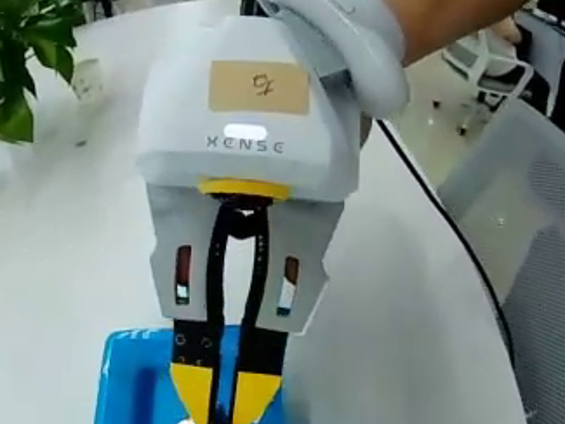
(1) the depth at the container at (x=127, y=397)? Tell me briefly.
Solution: Roughly 22.7 cm.
(2) Depth comparison between point (x=508, y=259) and point (x=66, y=94): which is farther? Tell me briefly.
Solution: Looks like point (x=66, y=94).
(3) From the viewpoint of this shot, is point (x=505, y=218) under 50 cm away? Reply YES or NO.
Solution: YES.
(4) Which is nearer to the camera, would you say: point (x=494, y=414) or point (x=87, y=122)? Tell me briefly.
Solution: Point (x=494, y=414) is nearer the lens.
(5) Give me the depth of point (x=275, y=172). Tell me briefly.
Solution: Depth: 9.3 cm.
(6) Estimate the real-world distance between point (x=275, y=172) and point (x=508, y=259). Tell me briefly.
Solution: Close to 38.1 cm.
(7) Point (x=319, y=270) is less than 7.4 cm from camera, true? Reply YES or NO.
Solution: NO.
